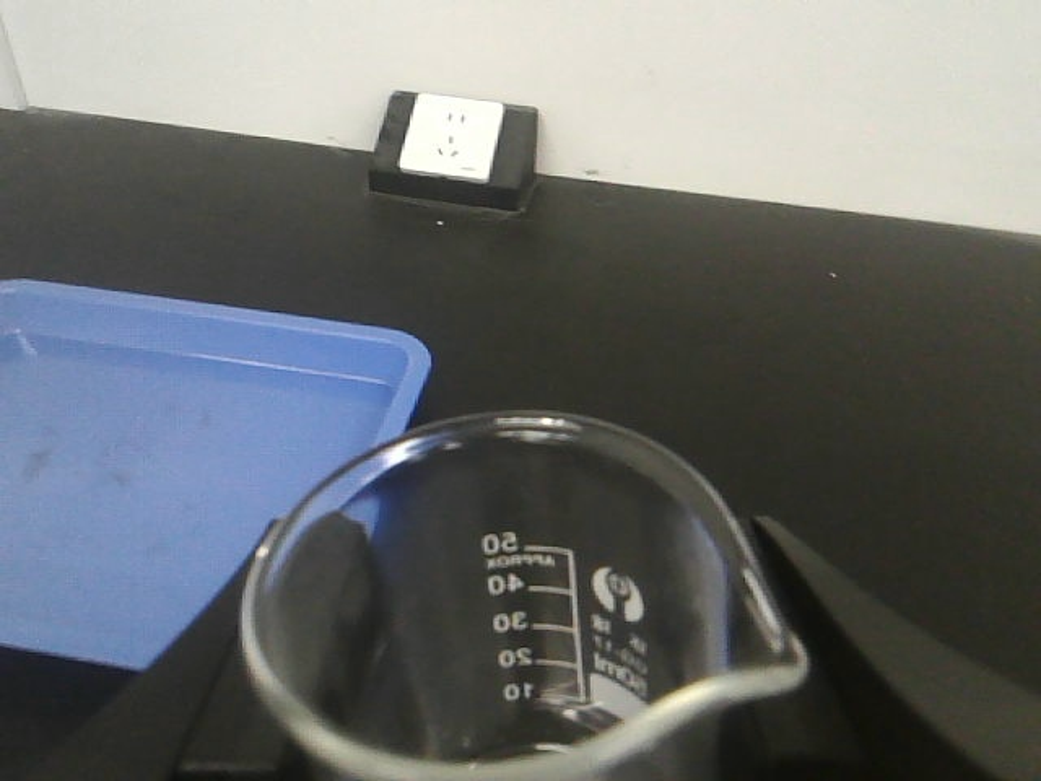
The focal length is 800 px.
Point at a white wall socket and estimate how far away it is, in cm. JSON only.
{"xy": [452, 130], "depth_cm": 77.0}
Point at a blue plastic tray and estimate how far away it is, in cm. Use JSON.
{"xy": [168, 423], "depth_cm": 50.3}
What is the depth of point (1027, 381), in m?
0.583
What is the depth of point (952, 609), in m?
0.424
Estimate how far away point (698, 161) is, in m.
0.791
